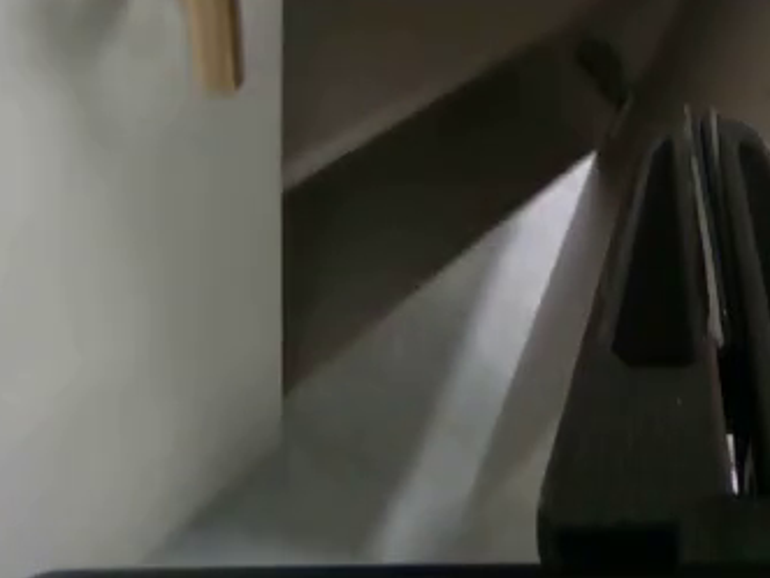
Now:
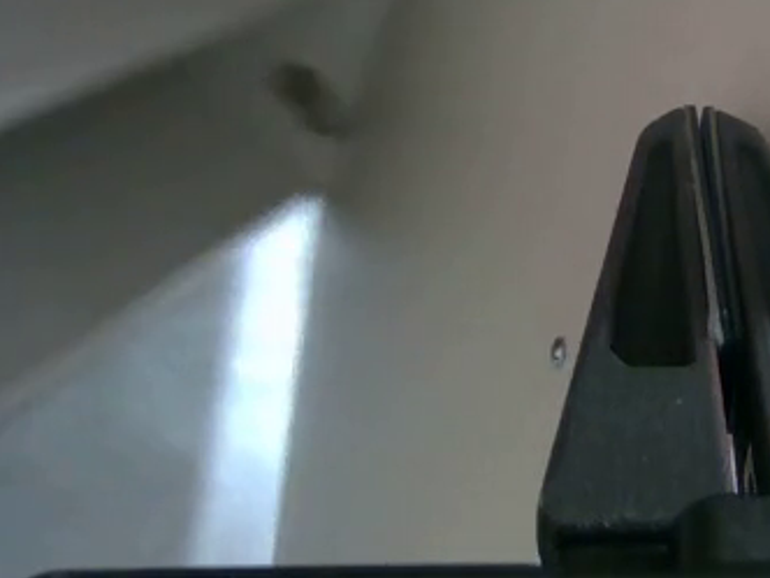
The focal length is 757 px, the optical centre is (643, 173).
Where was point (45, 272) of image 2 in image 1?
[424, 216]
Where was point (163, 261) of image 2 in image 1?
[503, 213]
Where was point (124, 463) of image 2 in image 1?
[459, 380]
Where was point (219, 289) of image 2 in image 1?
[517, 245]
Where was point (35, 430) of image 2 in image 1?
[398, 347]
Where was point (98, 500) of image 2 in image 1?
[444, 407]
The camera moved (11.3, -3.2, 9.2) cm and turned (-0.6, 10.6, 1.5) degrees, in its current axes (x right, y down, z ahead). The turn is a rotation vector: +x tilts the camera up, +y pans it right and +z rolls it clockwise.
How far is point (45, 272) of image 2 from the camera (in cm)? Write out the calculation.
In image 1: (424, 216)
Lens distortion: too large to triangulate
Depth ≈ 53.3 cm
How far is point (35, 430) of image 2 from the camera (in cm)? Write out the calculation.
In image 1: (398, 347)
Lens distortion: too large to triangulate
Depth ≈ 58.5 cm
